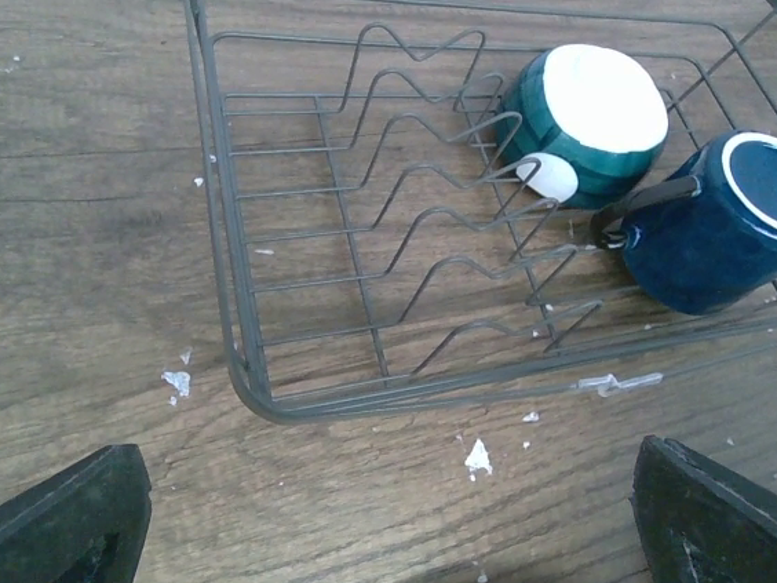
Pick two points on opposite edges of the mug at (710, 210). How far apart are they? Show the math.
Actual size ≈ 8.3 cm
Endpoints: (682, 165), (757, 285)
Size in the image = sqrt((757 - 682)^2 + (285 - 165)^2) = 142 px
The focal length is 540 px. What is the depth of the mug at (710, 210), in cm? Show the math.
Distance = focal length * actual size / size in the image = 540 * 8.3 / 142 = 31.6 cm
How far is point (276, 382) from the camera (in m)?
0.285
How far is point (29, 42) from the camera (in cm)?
33.4
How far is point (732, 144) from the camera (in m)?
0.301
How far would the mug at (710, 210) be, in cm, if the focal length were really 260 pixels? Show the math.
Distance = focal length * actual size / size in the image = 260 * 8.3 / 142 = 15.2 cm
